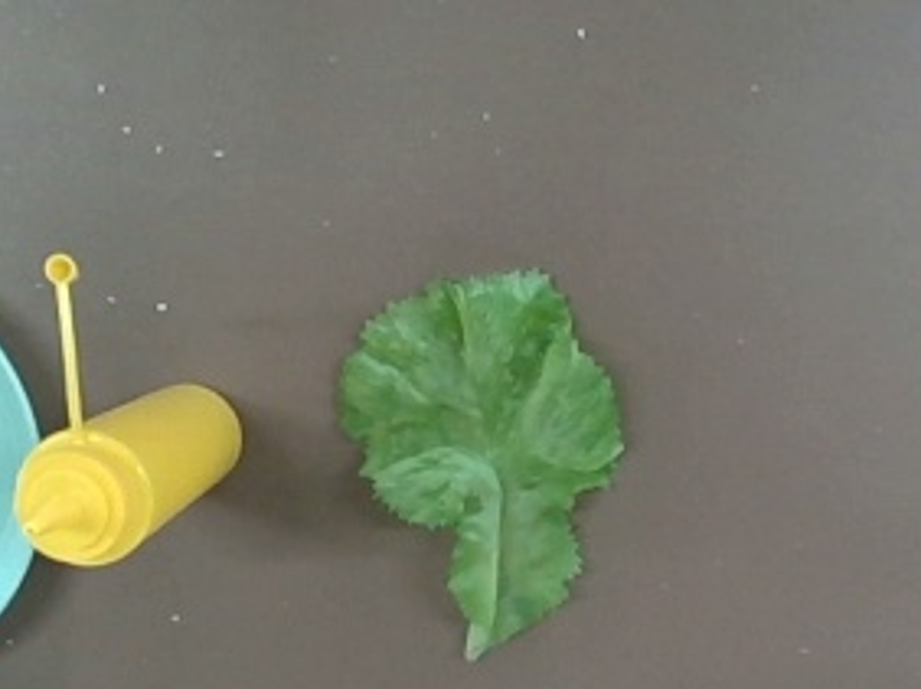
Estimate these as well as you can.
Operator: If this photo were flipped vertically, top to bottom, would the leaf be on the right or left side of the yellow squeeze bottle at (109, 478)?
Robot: Right.
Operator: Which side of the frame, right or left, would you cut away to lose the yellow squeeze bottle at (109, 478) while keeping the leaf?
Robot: Left.
